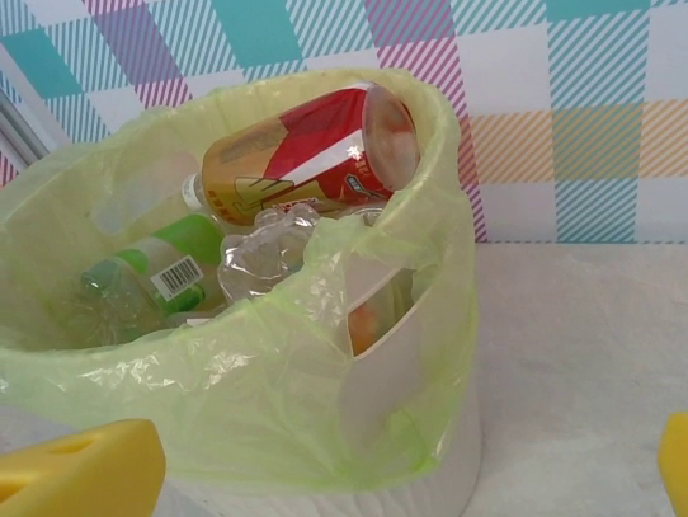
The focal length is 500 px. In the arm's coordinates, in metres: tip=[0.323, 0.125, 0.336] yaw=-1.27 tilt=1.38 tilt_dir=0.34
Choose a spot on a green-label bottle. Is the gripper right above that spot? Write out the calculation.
Green-label bottle: pixel (152, 271)
Spot straight below the gripper: below the picture
Offset right in the picture ≈ -0.168 m
Offset up in the picture ≈ 0.178 m
Picture right, in the arm's axes = (cos(yaw), sin(yaw)) = (cos(-1.27), sin(-1.27)) = (0.296, -0.955)
Picture up, in the arm's axes = (-sin(yaw), cos(yaw)) = (0.955, 0.296)
Move = offset right * picture right + offset up * picture up = -0.168 * (0.296, -0.955) + 0.178 * (0.955, 0.296) = (0.120, 0.213) m
Target = tip + move = (0.323, 0.125) + (0.120, 0.213) = (0.443, 0.338) m
Distance to move = sqrt(0.120^2 + 0.213^2) = 0.244 m
Lined up (within 0.02 m)? 0.244 >= 0.02, so no
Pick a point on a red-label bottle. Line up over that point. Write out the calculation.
Red-label bottle: pixel (317, 150)
Spot straight below the gripper: below the picture
Offset right in the picture ≈ -0.056 m
Offset up in the picture ≈ 0.211 m
Picture right, in the arm's axes = (cos(yaw), sin(yaw)) = (cos(-1.27), sin(-1.27)) = (0.296, -0.955)
Picture up, in the arm's axes = (-sin(yaw), cos(yaw)) = (0.955, 0.296)
Move = offset right * picture right + offset up * picture up = -0.056 * (0.296, -0.955) + 0.211 * (0.955, 0.296) = (0.185, 0.116) m
Target = tip + move = (0.323, 0.125) + (0.185, 0.116) = (0.508, 0.241) m
Distance to move = sqrt(0.185^2 + 0.116^2) = 0.218 m
Lined up before the move (within 0.02 m)? 0.218 >= 0.02, so no
